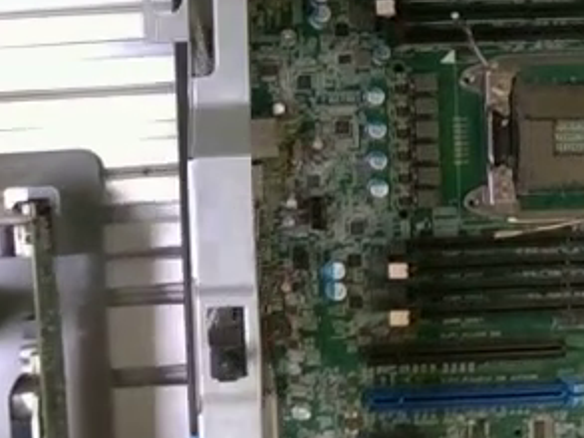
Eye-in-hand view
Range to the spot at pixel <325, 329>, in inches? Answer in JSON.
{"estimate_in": 14.1}
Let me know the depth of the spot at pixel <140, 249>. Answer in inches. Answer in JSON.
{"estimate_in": 14.8}
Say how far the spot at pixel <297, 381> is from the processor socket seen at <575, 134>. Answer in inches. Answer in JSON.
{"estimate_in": 6.7}
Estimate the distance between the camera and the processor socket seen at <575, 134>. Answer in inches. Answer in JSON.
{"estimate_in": 14.4}
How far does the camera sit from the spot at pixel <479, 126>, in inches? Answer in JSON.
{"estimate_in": 14.3}
